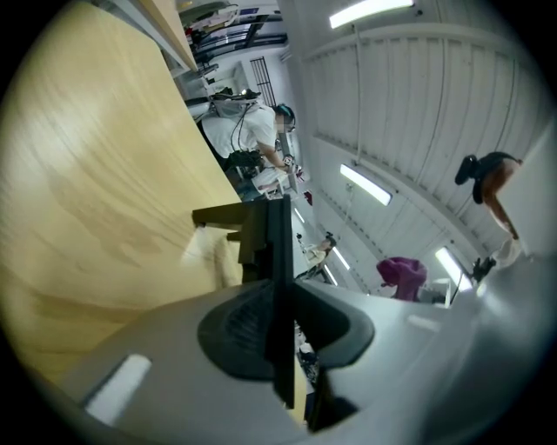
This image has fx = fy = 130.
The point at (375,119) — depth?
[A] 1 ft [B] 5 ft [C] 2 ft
B
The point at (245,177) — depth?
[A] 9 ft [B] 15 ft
A
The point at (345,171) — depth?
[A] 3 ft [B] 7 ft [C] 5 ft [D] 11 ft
B
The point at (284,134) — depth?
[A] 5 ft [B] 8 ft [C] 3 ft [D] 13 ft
B
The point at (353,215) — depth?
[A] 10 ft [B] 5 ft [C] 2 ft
A
